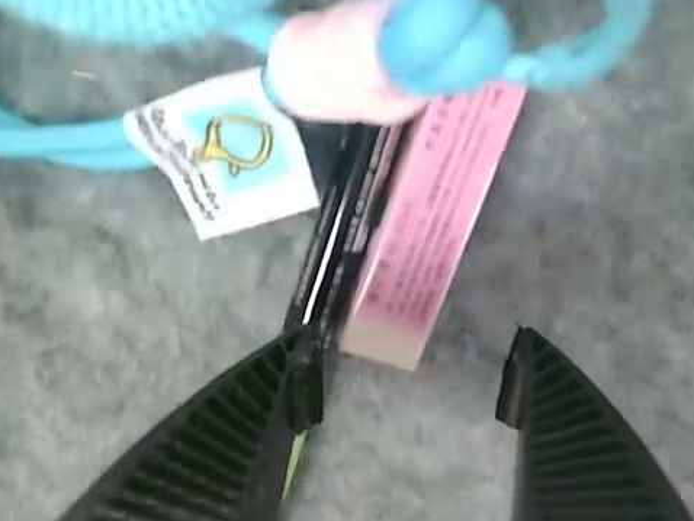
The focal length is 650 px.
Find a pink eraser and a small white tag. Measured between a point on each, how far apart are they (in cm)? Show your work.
Pink eraser: pixel (433, 243), depth ≈ 12.1 cm
Small white tag: pixel (215, 158), depth ≈ 12.4 cm
Difference in the image plane ≈ 4.4 cm
Depth difference = 12.4 − 12.1 = 0.3 cm
Straight-line distance = √(difference in the image plane² + depth difference²) = √(4.4² + 0.3²) = 4.4 cm
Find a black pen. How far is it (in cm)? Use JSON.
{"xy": [339, 243], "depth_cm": 12.7}
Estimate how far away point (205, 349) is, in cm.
14.0
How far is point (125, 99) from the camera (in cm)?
12.6
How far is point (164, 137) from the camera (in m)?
0.12
